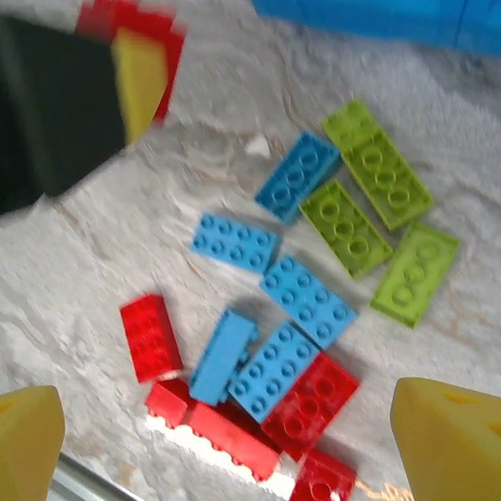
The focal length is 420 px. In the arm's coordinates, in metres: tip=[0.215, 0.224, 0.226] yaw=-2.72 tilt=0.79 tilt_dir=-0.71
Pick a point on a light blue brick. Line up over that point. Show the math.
Light blue brick: at (226, 352)
Spot straight below the gripper: (345, 369)
Offset right in the picture ≈ -0.077 m
Offset up in the picture ≈ 0.012 m
Picture right, in the arm's axes = (cos(yaw), sin(yaw)) = (cos(-2.72), sin(-2.72)) = (-0.912, -0.409)
Picture up, in the arm's axes = (-sin(yaw), cos(yaw)) = (0.409, -0.912)
Move = offset right * picture right + offset up * picture up = -0.077 * (-0.912, -0.409) + 0.012 * (0.409, -0.912) = (0.075, 0.021) m
Goal = tip + move = (0.215, 0.224) + (0.075, 0.021) = (0.290, 0.245) m
Length of the move = sqrt(0.075^2 + 0.021^2) = 0.078 m
Lined up to begin with (within 0.02 m)? 0.078 >= 0.02, so no
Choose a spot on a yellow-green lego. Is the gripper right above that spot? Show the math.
Yellow-green lego: at (355, 242)
Spot straight below the gripper: (345, 369)
Offset right in the picture ≈ 0.013 m
Offset up in the picture ≈ 0.081 m
Picture right, in the arm's axes = (cos(yaw), sin(yaw)) = (cos(-2.72), sin(-2.72)) = (-0.912, -0.409)
Picture up, in the arm's axes = (-sin(yaw), cos(yaw)) = (0.409, -0.912)
Move = offset right * picture right + offset up * picture up = 0.013 * (-0.912, -0.409) + 0.081 * (0.409, -0.912) = (0.021, -0.079) m
Goal = tip + move = (0.215, 0.224) + (0.021, -0.079) = (0.236, 0.145) m
Length of the move = sqrt(0.021^2 + (-0.079)^2) = 0.082 m
Lined up (within 0.02 m)? 0.082 >= 0.02, so no
